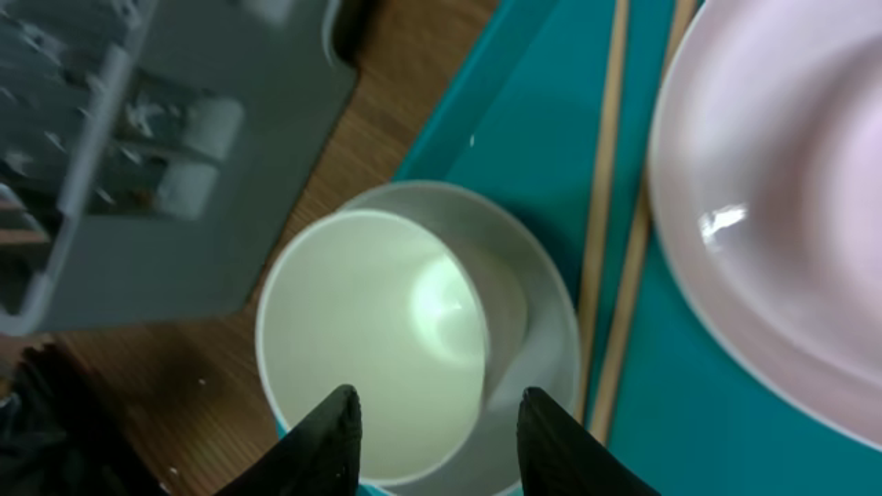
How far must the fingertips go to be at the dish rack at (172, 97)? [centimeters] 15.7cm
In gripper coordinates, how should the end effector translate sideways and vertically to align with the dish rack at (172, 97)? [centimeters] left by 10.3cm, up by 5.2cm
